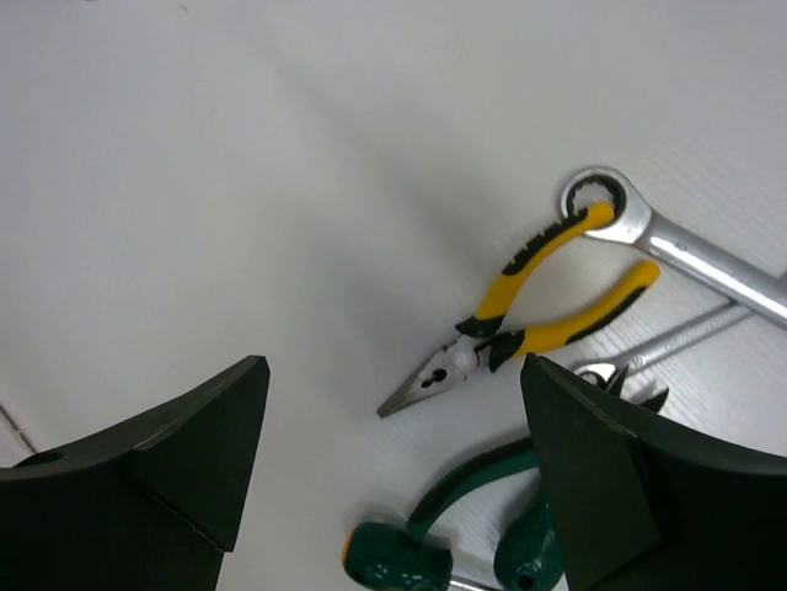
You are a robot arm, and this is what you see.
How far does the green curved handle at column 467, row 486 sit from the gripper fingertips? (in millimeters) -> 134 millimetres
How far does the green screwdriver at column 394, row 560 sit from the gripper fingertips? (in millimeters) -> 157 millimetres
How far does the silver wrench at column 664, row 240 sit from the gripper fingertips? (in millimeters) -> 162 millimetres
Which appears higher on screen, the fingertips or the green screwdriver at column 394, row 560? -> the fingertips
